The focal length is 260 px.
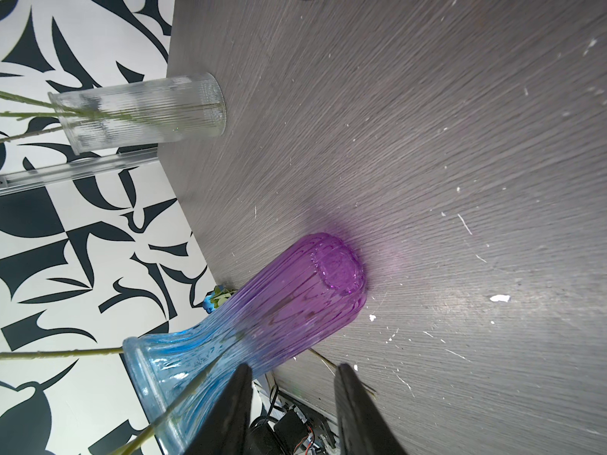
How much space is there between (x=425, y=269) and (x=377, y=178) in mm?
87

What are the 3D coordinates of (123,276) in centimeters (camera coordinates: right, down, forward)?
(-51.5, 13.0, 70.9)

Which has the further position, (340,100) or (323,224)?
(323,224)

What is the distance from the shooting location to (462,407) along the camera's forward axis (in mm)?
248

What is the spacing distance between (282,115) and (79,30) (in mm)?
405

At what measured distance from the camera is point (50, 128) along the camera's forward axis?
0.55 m

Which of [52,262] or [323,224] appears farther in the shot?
[52,262]

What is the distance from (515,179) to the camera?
0.16 m

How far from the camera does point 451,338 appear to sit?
0.23 meters

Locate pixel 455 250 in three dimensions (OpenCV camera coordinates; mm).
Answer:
(119, 17, 205)

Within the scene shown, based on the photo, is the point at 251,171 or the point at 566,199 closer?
the point at 566,199

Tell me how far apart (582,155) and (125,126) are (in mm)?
431

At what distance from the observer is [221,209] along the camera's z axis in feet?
1.78

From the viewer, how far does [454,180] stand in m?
0.19

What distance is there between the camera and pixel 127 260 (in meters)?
0.72

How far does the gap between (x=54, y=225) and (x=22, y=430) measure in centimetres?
44.7

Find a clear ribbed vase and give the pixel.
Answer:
(144,114)

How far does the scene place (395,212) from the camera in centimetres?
23.3
